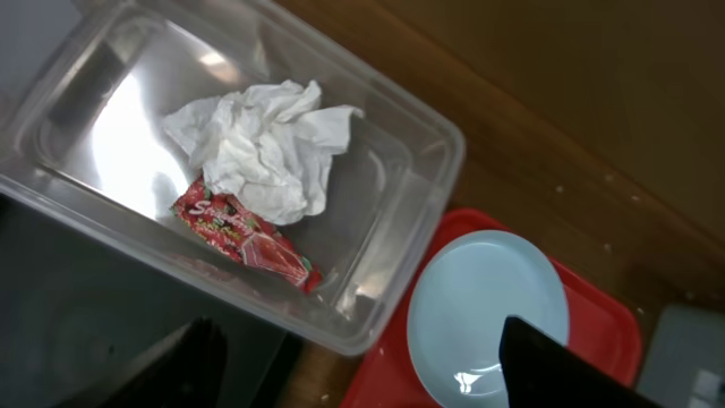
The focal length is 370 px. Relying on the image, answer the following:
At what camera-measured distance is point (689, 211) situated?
0.469 metres

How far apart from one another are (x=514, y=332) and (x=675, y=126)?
554 mm

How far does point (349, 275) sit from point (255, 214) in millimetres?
101

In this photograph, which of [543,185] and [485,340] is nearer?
[485,340]

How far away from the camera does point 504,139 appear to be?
406 mm

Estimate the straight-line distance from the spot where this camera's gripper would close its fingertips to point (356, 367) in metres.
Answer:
0.273

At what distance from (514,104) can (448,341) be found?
26.8cm

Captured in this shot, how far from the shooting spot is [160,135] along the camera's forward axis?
311 mm

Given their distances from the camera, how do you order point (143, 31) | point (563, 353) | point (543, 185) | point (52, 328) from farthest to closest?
point (543, 185) → point (143, 31) → point (52, 328) → point (563, 353)

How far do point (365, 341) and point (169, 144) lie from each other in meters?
0.229

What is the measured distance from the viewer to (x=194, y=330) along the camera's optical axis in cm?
8.1

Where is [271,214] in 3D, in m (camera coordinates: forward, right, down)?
(0.301, -0.075, 0.008)

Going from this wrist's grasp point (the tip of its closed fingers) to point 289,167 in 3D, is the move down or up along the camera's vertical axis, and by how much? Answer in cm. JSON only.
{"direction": "up", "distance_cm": 6.5}

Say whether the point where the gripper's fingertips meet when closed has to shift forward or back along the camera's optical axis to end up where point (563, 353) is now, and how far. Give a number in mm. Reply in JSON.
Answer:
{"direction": "back", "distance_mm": 24}

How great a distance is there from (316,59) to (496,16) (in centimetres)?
26.5

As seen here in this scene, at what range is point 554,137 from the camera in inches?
16.69

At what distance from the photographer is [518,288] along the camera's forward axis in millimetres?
386

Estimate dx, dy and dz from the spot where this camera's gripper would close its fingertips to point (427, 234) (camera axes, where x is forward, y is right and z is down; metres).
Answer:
(0.173, 0.048, -0.013)

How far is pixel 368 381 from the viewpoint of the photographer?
34.1cm

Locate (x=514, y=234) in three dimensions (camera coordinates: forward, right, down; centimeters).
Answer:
(37.3, 15.4, 2.9)

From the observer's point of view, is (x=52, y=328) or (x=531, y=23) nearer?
(x=52, y=328)

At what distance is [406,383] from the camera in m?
0.350

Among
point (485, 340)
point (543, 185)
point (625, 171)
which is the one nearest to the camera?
point (485, 340)

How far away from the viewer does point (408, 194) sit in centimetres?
33.4

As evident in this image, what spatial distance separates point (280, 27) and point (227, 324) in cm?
24.0

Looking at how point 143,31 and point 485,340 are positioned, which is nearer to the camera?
point 143,31

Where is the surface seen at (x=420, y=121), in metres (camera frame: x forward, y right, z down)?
(0.274, 0.043, -0.062)
